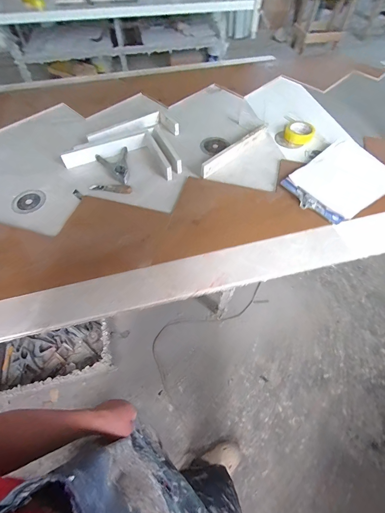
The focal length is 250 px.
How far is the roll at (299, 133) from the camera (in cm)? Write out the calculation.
Edges: (283, 133), (314, 133)
Actual size across the line of sight: about 11.3 cm
Size in the image = 314 - 283 = 31 px
Distance from the camera = focal length * actual size / size in the image = 250 * 11.3 / 31 = 91.1 cm
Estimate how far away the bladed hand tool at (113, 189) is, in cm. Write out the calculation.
Edges: (90, 186), (132, 190)
Actual size across the line of sight: about 12.8 cm
Size in the image = sqrt((132 - 90)^2 + (190 - 186)^2) = 42 px
Distance from the camera = focal length * actual size / size in the image = 250 * 12.8 / 42 = 76.2 cm
